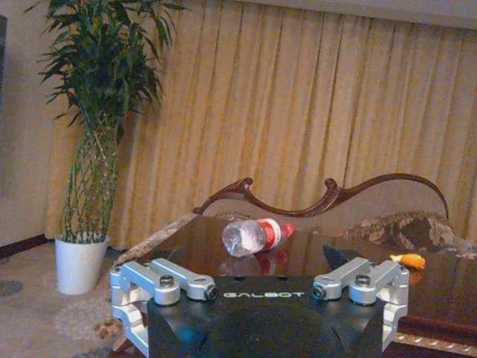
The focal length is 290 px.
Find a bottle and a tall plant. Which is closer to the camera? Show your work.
Bottle: at (246, 238), depth ≈ 52.7 cm
Tall plant: at (103, 56), depth ≈ 173.9 cm
Compare the depths: 52.7 < 173.9
Closer: bottle
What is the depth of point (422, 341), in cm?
39.3
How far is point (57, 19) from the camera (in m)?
1.814
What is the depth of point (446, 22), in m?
2.275
